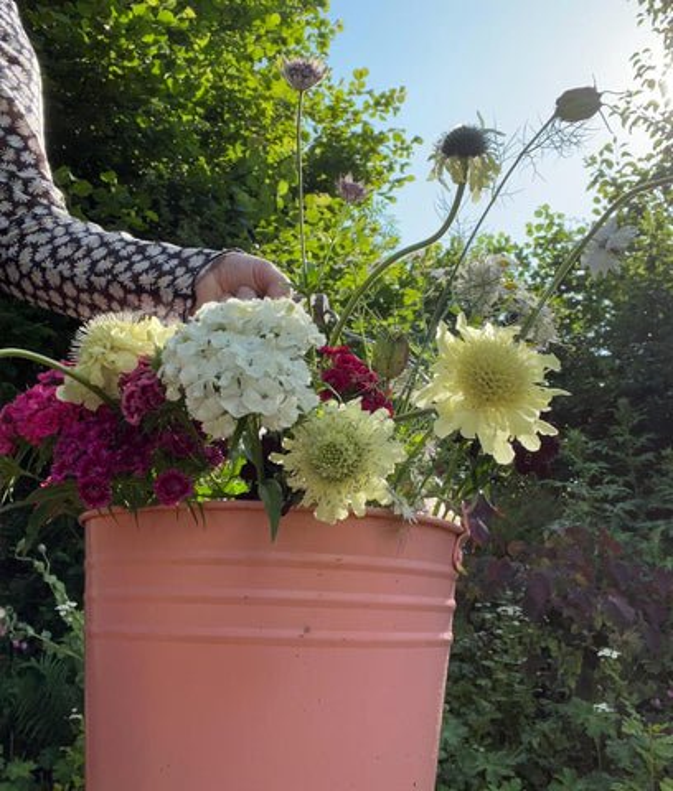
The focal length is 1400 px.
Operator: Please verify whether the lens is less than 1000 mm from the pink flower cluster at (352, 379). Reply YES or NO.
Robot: YES
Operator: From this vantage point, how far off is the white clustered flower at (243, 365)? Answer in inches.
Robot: It's about 28 in away.
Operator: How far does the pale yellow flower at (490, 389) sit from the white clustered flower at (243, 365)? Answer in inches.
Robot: Around 5 in.
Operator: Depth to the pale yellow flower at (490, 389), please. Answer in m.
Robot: Estimated at 0.74 m.
